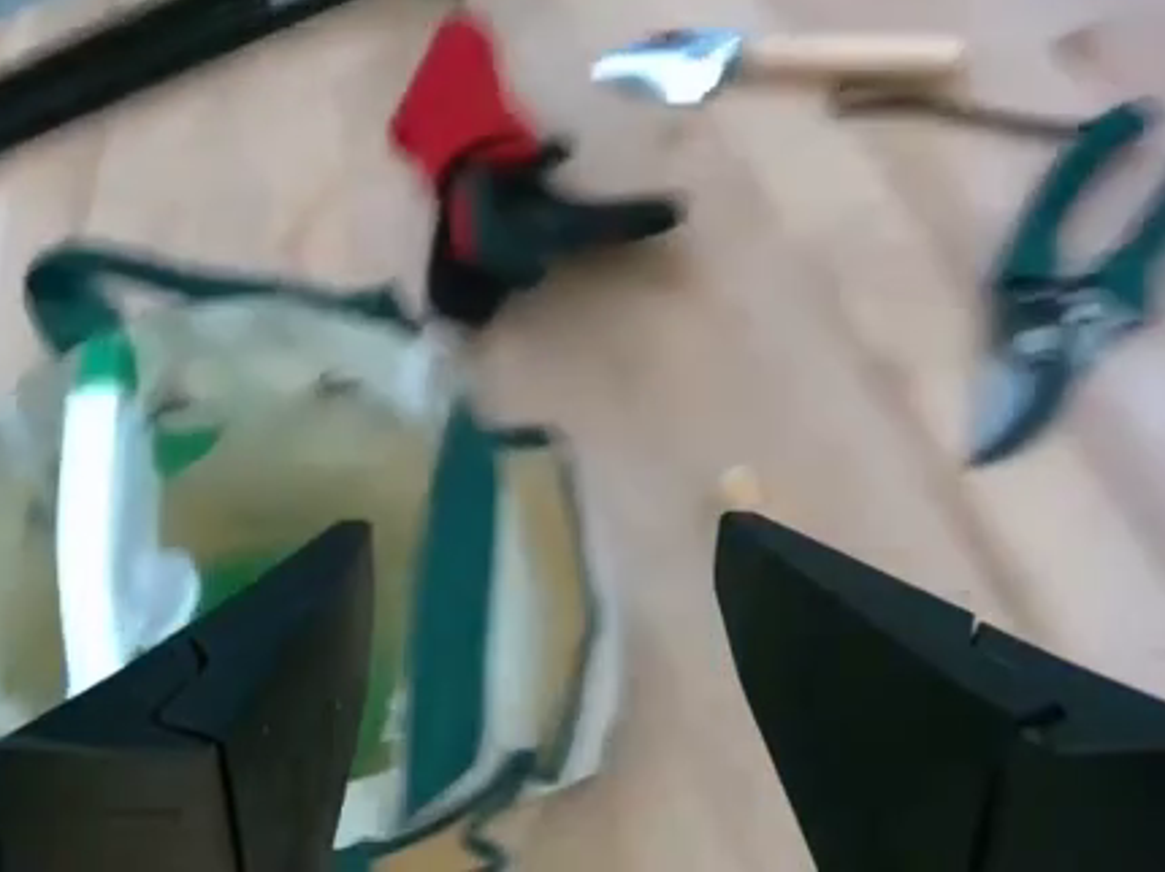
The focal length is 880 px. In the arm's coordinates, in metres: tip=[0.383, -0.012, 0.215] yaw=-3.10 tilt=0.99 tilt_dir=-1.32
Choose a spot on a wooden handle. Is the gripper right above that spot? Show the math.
Wooden handle: at (833, 58)
Going straight down, the gripper lands at: (696, 823)
Gap right in the picture: about 0.112 m
Gap up in the picture: about 0.312 m
Picture right, in the arm's axes = (cos(yaw), sin(yaw)) = (cos(-3.10), sin(-3.10)) = (-0.999, -0.042)
Picture up, in the arm's axes = (-sin(yaw), cos(yaw)) = (0.042, -0.999)
Move = gap right * picture right + gap up * picture up = 0.112 * (-0.999, -0.042) + 0.312 * (0.042, -0.999) = (-0.099, -0.316) m
Goal = tip + move = (0.383, -0.012) + (-0.099, -0.316) = (0.284, -0.328) m
Length of the move = sqrt((-0.099)^2 + (-0.316)^2) = 0.331 m
Lined up (within 0.02 m)? 0.331 >= 0.02, so no
